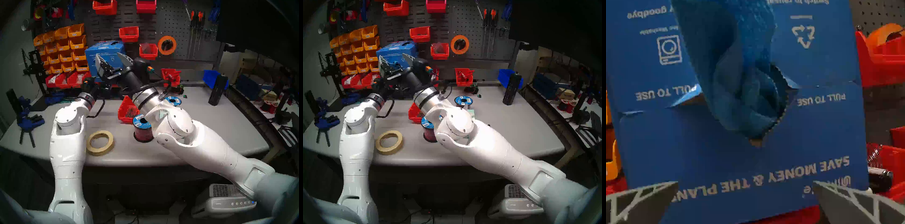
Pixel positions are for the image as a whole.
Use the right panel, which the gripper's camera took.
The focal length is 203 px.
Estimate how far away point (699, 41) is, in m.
0.09
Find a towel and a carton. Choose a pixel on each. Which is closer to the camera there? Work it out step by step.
Towel: pixel (727, 42), depth ~ 9.3 cm
Carton: pixel (737, 153), depth ~ 13.9 cm
Comparison: 9.3 < 13.9
Closer: towel
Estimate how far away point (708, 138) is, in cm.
13.5
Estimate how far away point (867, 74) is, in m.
0.26
